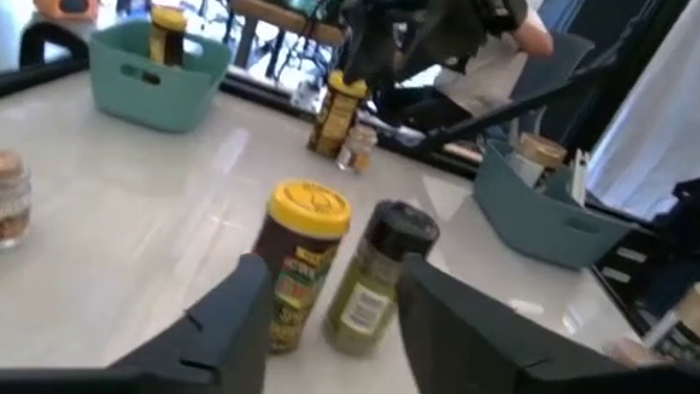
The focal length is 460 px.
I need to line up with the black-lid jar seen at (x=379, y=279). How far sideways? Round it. right 5 centimeters
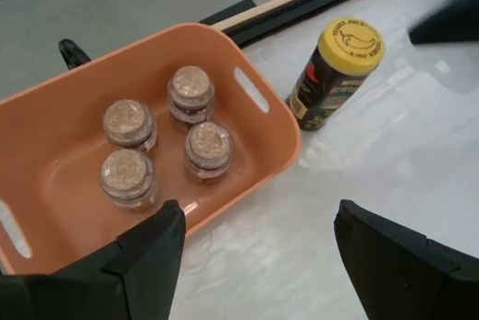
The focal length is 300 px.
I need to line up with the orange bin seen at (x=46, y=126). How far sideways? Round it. left 16 centimeters
